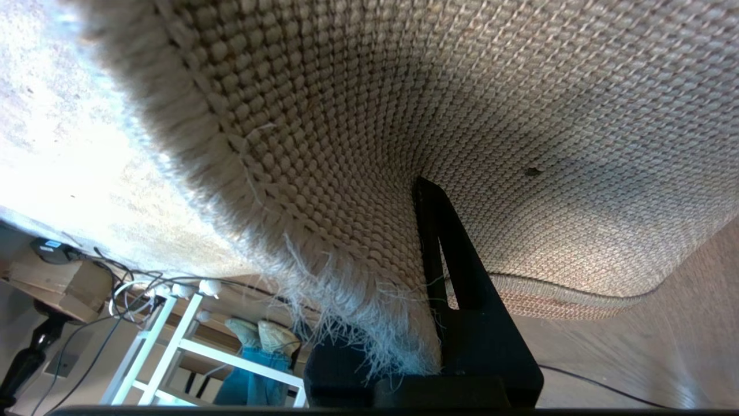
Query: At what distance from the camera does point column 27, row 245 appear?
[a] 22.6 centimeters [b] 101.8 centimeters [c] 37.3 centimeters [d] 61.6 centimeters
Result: b
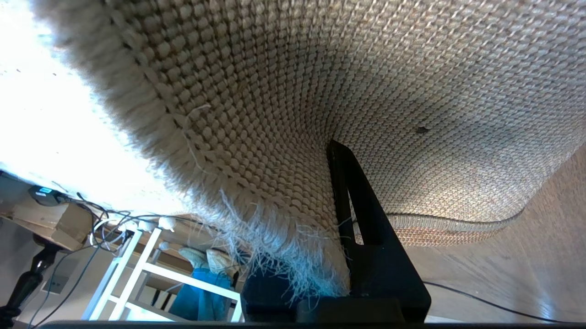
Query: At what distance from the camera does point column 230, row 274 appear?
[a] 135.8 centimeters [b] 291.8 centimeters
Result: a
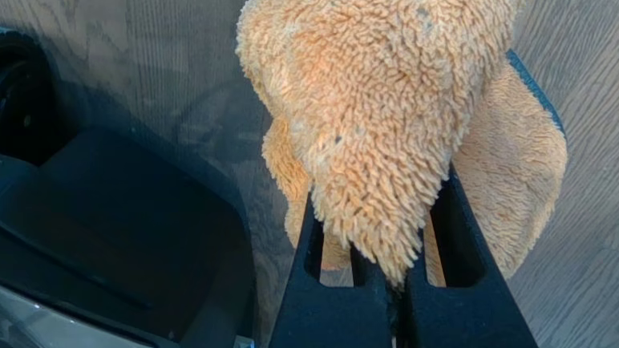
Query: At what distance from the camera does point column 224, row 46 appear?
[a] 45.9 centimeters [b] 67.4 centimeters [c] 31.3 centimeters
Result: a
